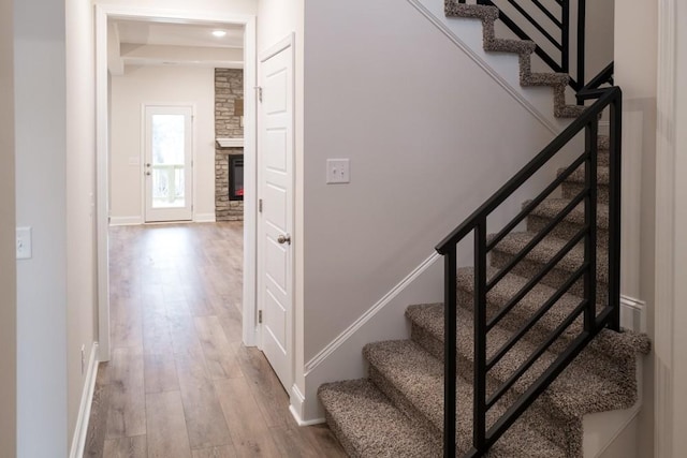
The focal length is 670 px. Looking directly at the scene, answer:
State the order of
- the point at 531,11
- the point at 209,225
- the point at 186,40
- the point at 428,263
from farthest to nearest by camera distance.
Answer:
the point at 209,225 → the point at 186,40 → the point at 531,11 → the point at 428,263

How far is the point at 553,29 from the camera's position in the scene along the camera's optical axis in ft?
15.2

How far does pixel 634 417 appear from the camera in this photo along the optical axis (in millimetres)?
2545

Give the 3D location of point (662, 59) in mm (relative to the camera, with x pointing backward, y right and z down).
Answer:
(-2396, 1134, -602)

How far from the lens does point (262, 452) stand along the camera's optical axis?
315 centimetres

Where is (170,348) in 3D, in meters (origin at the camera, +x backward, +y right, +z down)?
(-4.78, -1.23, 0.84)

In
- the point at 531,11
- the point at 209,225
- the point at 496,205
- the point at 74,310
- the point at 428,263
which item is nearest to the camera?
the point at 496,205

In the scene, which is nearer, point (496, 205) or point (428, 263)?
point (496, 205)

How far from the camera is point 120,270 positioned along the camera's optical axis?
7578 millimetres

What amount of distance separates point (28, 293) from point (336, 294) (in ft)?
4.86

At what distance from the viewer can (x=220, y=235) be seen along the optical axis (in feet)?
34.9

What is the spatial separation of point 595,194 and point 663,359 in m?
0.65

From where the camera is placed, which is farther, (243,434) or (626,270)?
(243,434)

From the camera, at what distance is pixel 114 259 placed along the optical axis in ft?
27.3

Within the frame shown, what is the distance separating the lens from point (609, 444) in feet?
8.26

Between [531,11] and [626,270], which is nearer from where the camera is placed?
[626,270]

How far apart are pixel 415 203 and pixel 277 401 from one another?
135 cm

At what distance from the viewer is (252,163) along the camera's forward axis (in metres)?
4.65

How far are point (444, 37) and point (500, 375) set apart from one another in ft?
5.90

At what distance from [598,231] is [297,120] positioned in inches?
62.2

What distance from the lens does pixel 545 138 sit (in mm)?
3729

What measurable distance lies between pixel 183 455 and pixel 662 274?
2205 mm

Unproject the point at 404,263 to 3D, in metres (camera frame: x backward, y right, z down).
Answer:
(-3.57, 0.32, 0.18)
